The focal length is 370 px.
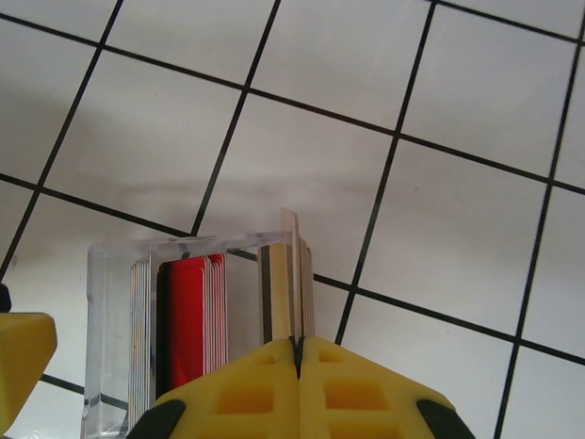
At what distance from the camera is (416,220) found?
0.739 ft

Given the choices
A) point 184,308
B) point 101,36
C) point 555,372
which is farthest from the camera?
point 101,36

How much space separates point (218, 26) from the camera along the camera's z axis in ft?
0.80

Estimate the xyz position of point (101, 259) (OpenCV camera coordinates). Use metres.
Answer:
(-0.113, 0.024, 0.218)

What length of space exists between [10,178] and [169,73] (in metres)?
0.12

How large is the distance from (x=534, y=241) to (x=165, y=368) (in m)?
0.22

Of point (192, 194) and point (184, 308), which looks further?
point (192, 194)

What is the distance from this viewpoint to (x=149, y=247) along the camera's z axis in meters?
0.22

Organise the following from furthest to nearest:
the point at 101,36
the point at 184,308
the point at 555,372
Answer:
the point at 101,36, the point at 555,372, the point at 184,308

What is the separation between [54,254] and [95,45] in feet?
0.45

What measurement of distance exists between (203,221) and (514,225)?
7.42 inches

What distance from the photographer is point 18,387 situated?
0.12m

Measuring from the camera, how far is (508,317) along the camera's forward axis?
217 mm

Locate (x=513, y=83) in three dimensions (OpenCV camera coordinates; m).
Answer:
(0.144, -0.088, 0.241)

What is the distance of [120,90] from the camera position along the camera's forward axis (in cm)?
23.6

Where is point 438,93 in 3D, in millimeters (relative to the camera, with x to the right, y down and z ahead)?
(94, -81, 239)

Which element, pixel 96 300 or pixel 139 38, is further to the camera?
pixel 139 38

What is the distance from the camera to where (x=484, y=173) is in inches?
9.09

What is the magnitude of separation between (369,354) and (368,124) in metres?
0.14

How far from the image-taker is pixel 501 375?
0.21m

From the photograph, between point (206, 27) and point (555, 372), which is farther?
point (206, 27)

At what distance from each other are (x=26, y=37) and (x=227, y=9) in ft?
0.43

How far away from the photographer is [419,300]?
0.713ft
